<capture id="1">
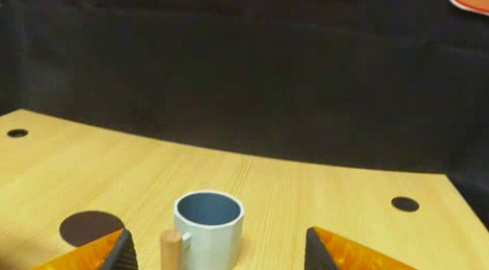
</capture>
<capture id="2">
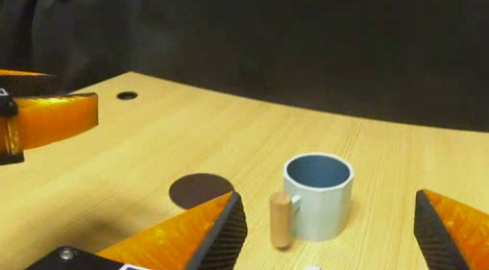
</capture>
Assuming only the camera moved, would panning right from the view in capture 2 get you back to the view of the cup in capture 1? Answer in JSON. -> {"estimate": "yes"}
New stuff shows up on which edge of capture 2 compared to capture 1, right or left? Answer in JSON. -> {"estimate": "left"}
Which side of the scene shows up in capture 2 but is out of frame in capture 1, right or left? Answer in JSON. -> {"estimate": "left"}
